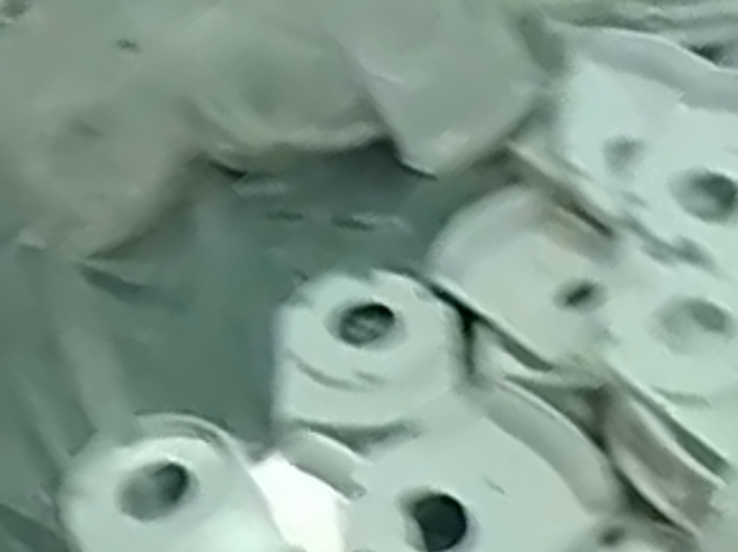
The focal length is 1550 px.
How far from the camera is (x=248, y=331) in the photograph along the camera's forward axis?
52.7 cm

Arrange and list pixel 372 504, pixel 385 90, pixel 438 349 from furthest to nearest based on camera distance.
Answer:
pixel 385 90 > pixel 438 349 > pixel 372 504

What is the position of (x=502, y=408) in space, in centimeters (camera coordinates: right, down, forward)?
(4.1, 4.1, 48.4)

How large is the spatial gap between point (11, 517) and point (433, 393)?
0.139m

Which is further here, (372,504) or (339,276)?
(339,276)

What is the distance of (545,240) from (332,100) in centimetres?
10.2

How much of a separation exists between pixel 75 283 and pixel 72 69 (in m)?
0.090

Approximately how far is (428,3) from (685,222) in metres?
0.132

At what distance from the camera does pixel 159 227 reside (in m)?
0.565

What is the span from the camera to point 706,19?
0.592m

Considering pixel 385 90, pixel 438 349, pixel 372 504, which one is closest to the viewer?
pixel 372 504

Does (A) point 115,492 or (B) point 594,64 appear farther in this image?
(B) point 594,64

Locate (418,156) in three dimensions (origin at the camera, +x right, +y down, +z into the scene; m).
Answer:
(0.019, -0.046, 0.591)

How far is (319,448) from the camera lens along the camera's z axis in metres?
0.477

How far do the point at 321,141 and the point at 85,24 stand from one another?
0.105 meters

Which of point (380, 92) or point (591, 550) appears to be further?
point (380, 92)

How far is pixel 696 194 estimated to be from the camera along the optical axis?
525 millimetres

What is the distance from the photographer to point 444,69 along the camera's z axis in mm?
588

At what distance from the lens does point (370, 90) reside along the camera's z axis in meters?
0.589

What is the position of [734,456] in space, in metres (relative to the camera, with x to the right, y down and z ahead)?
(0.099, 0.049, 0.424)

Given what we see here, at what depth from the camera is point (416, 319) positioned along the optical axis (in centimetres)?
53.0

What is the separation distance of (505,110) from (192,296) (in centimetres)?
14.3

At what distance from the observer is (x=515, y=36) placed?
58.3cm
